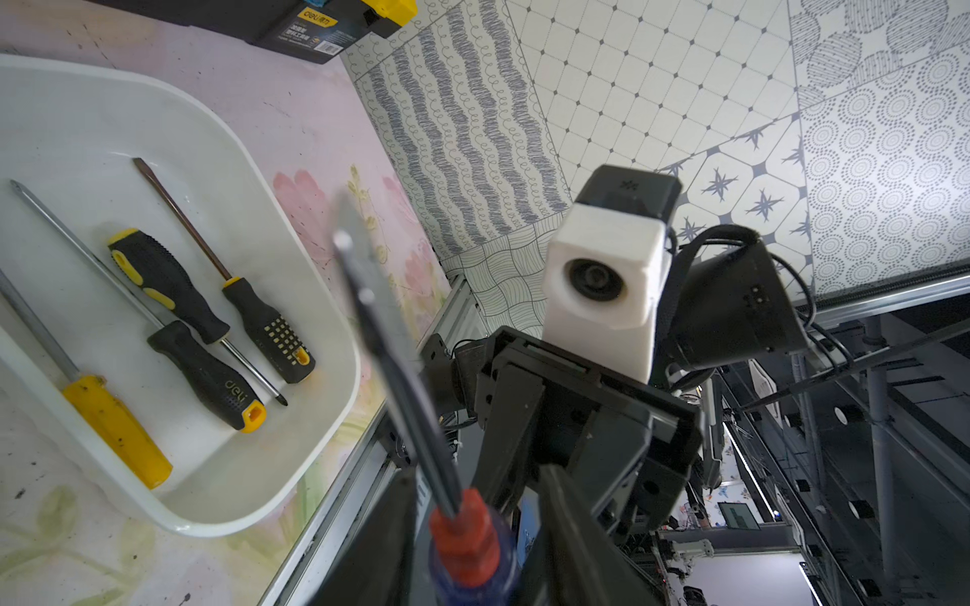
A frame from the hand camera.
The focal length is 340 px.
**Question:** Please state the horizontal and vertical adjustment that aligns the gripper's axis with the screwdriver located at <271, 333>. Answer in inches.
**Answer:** left by 6.6in / down by 2.5in

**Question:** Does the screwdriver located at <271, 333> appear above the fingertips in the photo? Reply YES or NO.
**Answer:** YES

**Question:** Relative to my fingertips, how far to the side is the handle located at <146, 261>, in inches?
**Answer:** left by 8.3in

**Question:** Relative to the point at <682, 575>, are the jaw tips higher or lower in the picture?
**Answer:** higher

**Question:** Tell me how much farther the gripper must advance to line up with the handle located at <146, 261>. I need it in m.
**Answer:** 0.139m

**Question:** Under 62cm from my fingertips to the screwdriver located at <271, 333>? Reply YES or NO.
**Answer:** YES

